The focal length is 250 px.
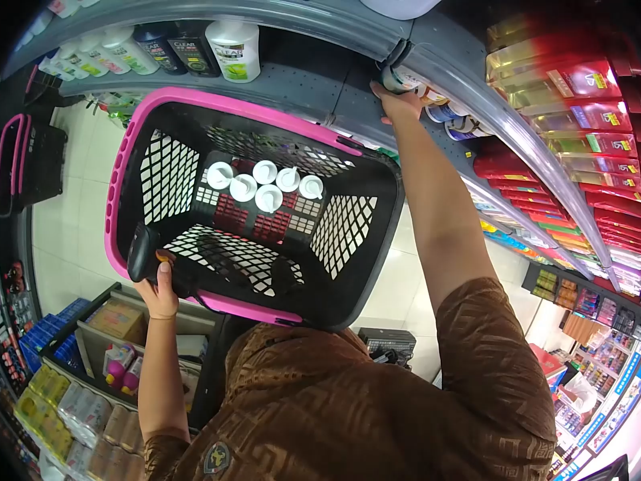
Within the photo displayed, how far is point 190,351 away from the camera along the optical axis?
3.454 feet

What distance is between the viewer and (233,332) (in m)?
0.698

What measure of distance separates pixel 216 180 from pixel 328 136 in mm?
346

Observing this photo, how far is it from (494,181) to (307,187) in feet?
1.819

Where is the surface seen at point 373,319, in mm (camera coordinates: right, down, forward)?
(342, 506, 1501)

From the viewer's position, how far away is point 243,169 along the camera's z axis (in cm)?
80.8

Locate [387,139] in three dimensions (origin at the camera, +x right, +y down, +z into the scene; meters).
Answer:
(0.164, -0.254, 0.563)

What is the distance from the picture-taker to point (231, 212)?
82.1cm

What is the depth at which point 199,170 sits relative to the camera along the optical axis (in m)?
0.730

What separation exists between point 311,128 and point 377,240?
0.253m

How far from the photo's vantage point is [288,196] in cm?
85.6

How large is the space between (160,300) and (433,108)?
71.6cm

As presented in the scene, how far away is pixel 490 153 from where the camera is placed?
56.9 cm

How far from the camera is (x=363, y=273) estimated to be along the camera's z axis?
50.1 centimetres

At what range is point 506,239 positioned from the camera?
1.289 meters

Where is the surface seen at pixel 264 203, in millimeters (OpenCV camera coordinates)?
(-141, -94, 609)

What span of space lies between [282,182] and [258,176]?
0.221 feet

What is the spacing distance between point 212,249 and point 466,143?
765 millimetres
